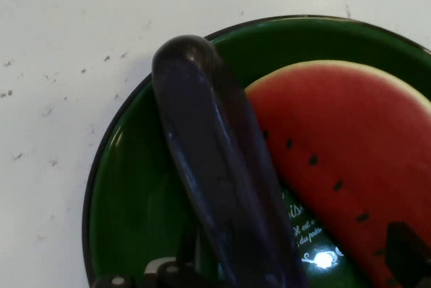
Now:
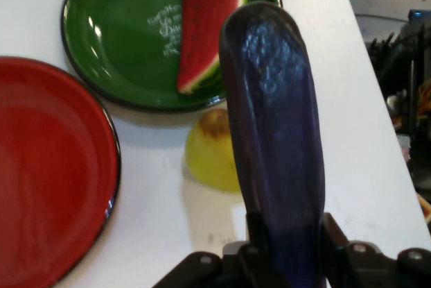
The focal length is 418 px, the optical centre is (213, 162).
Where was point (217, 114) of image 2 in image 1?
out of view
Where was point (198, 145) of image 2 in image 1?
out of view
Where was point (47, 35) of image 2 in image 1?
[62, 274]
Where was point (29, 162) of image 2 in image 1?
out of view
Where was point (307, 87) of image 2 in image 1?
moved
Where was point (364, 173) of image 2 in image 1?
out of view
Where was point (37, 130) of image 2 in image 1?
out of view
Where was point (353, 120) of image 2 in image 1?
out of view
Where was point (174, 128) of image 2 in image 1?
out of view
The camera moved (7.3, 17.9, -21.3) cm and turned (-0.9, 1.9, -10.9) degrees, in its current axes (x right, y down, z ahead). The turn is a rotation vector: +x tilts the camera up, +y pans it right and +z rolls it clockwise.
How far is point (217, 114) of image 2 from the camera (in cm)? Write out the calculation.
In image 1: out of view, so can't triangulate
Depth by eye ≈ 31.8 cm
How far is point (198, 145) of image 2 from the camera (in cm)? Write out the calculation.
In image 1: out of view, so can't triangulate
Depth by eye ≈ 33.6 cm
